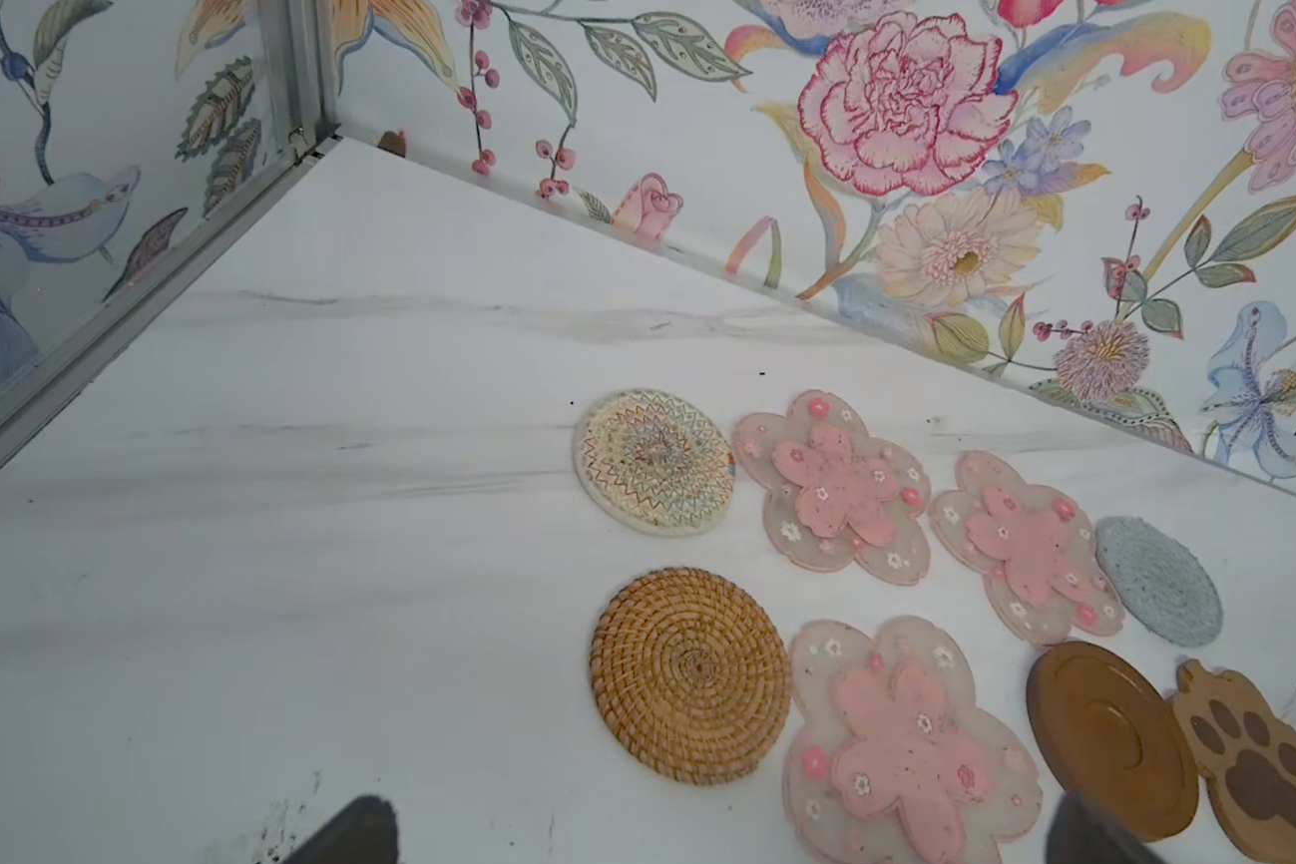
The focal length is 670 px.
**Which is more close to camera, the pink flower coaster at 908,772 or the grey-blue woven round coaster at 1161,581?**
Should be the pink flower coaster.

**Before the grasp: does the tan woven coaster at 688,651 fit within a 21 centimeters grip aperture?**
yes

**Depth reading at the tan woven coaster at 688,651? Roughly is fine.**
35 centimeters.

